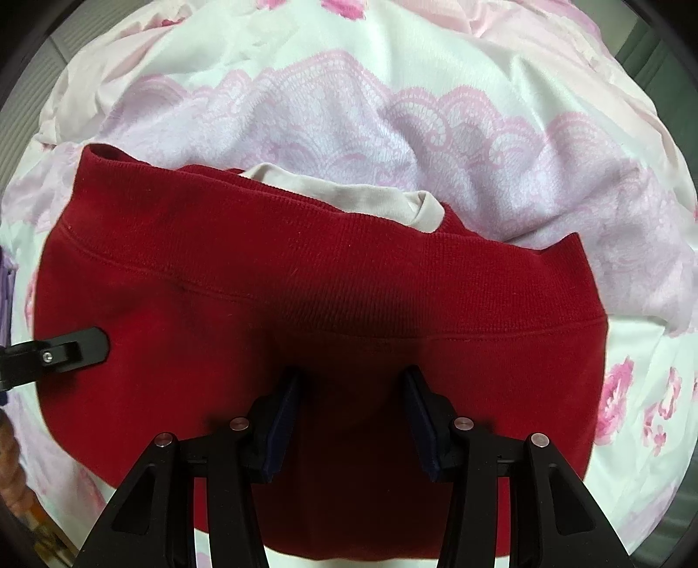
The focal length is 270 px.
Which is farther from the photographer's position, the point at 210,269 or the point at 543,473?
the point at 210,269

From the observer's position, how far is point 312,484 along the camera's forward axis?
0.330 feet

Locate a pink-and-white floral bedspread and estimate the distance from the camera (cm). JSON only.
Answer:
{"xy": [436, 130], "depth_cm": 10.6}

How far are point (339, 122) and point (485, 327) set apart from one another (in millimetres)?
119

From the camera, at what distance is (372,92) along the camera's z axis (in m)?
0.11

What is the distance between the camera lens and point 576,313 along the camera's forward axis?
0.10 m

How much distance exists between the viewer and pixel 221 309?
0.353 ft

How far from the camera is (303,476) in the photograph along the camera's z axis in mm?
101

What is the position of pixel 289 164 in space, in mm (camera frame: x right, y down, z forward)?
(-32, -68, 120)

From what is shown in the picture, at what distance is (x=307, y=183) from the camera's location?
0.12 meters

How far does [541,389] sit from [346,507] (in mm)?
109

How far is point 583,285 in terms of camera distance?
102mm

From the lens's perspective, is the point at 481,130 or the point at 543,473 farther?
the point at 481,130

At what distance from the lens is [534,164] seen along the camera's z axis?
0.331 ft

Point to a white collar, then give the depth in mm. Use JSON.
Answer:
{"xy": [349, 201], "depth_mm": 123}

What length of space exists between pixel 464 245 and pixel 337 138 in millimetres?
80

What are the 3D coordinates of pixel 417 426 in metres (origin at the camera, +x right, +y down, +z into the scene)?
(0.023, 0.045, 0.085)

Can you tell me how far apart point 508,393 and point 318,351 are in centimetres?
8.9
